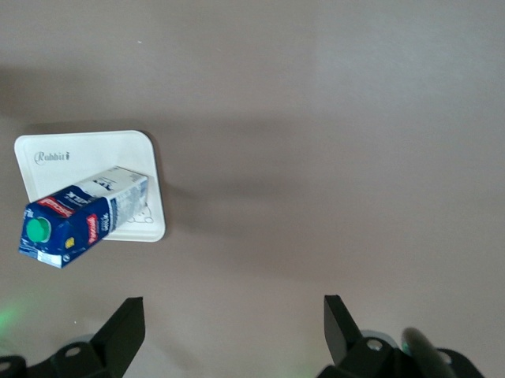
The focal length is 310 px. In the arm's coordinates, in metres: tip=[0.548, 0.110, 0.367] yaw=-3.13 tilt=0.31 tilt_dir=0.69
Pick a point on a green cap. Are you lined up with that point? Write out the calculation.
Green cap: pixel (37, 227)
Going straight down, the gripper lands at: (298, 161)
Offset right in the image ~ -0.314 m
Offset up in the image ~ -0.056 m
Image right, in the arm's axes = (cos(yaw), sin(yaw)) = (cos(-3.13), sin(-3.13)) = (-1.000, -0.012)
Image up, in the arm's axes = (-sin(yaw), cos(yaw)) = (0.012, -1.000)
Move = offset right * image right + offset up * image up = -0.314 * (-1.000, -0.012) + (-0.056) * (0.012, -1.000) = (0.313, 0.060) m
Goal = tip + move = (0.548, 0.110) + (0.313, 0.060) = (0.861, 0.170) m
Length of the move = sqrt(0.313**2 + 0.060**2) = 0.319 m
Lined up (within 0.02 m)? 0.319 >= 0.02, so no
